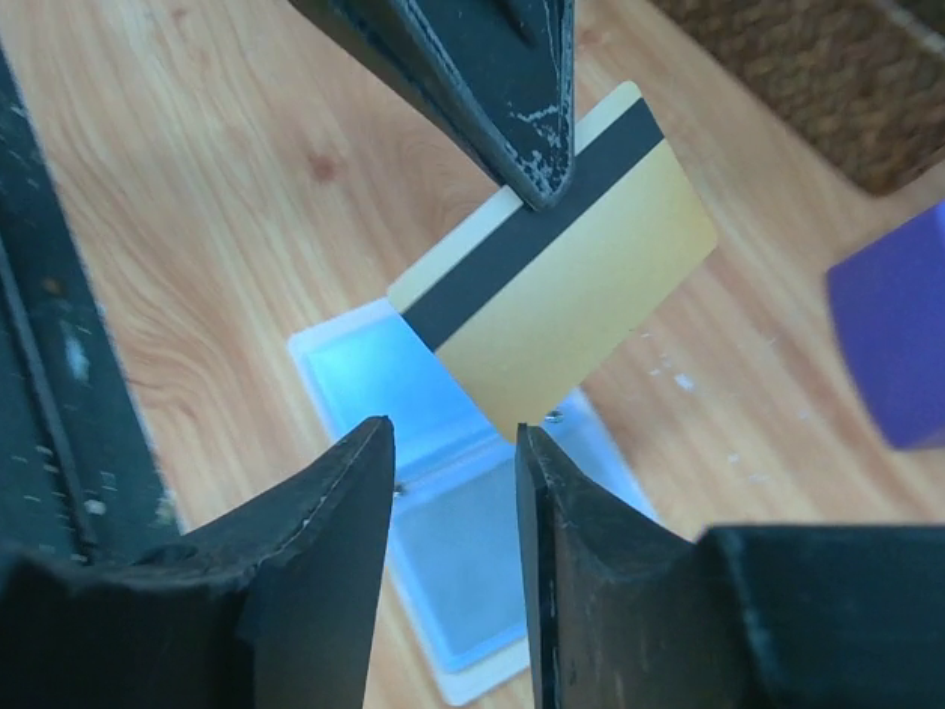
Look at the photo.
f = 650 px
Sweeping your eyes across from the left edge, would the woven tray at pixel x=890, y=76 be seen before or after the midpoint?
after
If only the right half of the picture were blacked out, would the woven tray at pixel x=890, y=76 be mostly blacked out too?
yes
